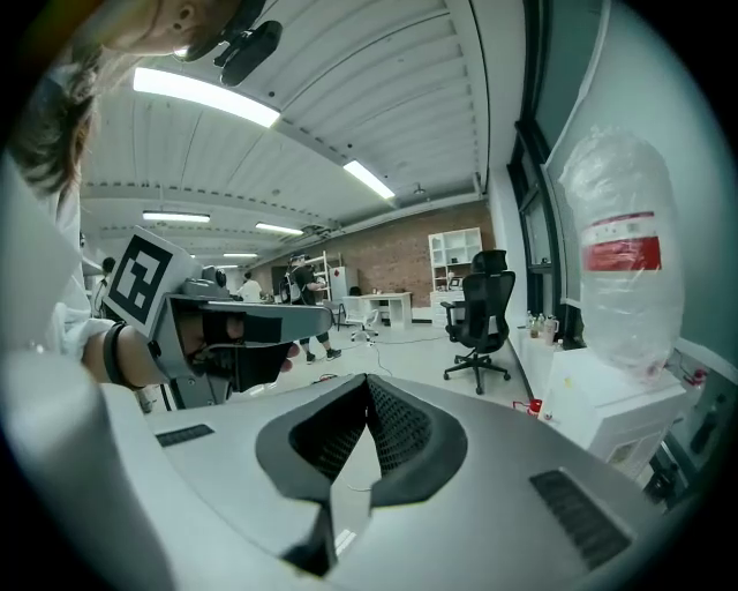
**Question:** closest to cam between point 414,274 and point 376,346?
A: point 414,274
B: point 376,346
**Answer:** B

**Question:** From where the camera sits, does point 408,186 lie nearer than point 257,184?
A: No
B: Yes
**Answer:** A

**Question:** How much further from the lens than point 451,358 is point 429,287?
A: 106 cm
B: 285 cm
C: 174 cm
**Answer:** C

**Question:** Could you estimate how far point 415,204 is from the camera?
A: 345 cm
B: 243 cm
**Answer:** A

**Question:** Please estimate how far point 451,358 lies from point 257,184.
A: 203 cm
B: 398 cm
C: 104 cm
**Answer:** B

